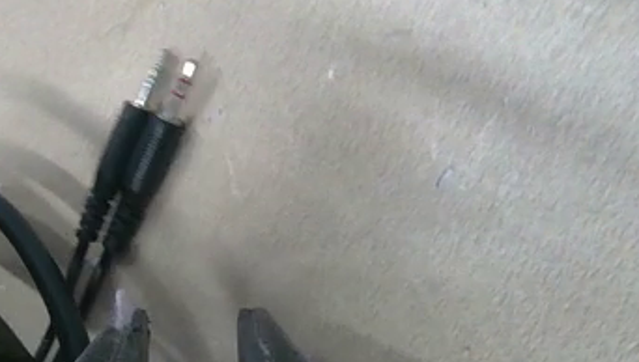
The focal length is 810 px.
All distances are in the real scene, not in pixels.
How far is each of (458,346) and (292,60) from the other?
0.218 ft

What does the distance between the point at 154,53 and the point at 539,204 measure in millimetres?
97

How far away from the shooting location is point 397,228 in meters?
0.153

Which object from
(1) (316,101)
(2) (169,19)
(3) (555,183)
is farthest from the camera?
(2) (169,19)

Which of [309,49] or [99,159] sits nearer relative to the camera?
[309,49]

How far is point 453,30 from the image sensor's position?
153 mm

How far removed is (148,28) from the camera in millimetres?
193

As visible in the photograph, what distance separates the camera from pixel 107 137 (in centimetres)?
19.6

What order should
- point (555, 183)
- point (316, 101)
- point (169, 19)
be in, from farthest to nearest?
point (169, 19), point (316, 101), point (555, 183)

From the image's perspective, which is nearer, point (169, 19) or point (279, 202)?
point (279, 202)

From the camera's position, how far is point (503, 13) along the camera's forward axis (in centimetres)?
14.8

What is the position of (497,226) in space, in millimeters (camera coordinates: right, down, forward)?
(30, 8, 144)

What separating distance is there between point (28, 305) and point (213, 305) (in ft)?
0.205

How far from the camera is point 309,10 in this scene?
169mm

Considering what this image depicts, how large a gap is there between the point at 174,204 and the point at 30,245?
35mm

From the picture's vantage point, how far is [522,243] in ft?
0.463

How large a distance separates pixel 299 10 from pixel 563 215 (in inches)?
2.66

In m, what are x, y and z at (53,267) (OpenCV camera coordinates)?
(-0.062, 0.020, 0.180)

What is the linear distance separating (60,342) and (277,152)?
65 mm

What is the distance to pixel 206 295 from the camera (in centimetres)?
17.5

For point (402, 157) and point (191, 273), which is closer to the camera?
point (402, 157)

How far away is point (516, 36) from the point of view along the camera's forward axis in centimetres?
14.6

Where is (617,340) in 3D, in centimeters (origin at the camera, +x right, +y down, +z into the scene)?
(4.5, 2.5, 13.2)
